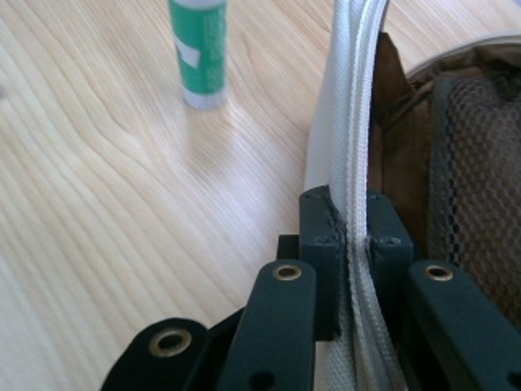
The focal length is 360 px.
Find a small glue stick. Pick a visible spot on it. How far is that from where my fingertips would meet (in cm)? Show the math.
Where the fingertips would meet: at (339, 216), depth ≈ 11.2 cm
Small glue stick: at (199, 82), depth ≈ 18.6 cm
Forward = object depth − fingertip depth = 18.6 − 11.2 = 7.4 cm
Right of the fingertips ≈ -6.8 cm
Down from the fingertips ≈ -6.6 cm
Straight-line distance = √(forward² + right² + down²) = √(7.4² + (-6.8)² + (-6.6)²) = 12.0 cm
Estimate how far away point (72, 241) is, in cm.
16.6
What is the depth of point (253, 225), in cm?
18.8
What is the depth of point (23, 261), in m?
0.159
